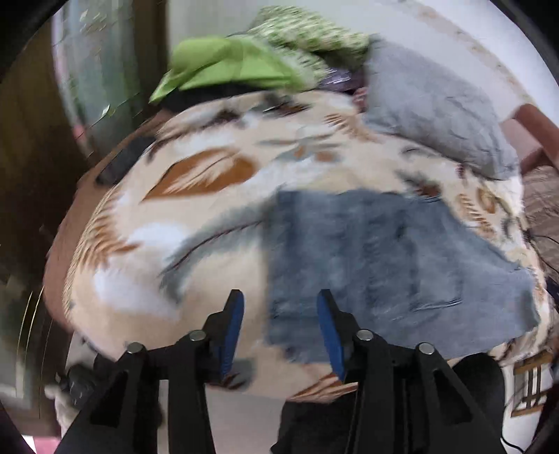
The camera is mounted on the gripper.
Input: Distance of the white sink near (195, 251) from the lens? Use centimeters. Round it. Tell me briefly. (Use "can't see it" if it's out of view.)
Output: can't see it
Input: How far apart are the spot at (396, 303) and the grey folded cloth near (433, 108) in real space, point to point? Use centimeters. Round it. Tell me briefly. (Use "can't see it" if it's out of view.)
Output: From the spot at (396, 303) to the grey folded cloth near (433, 108) it is 58 cm.
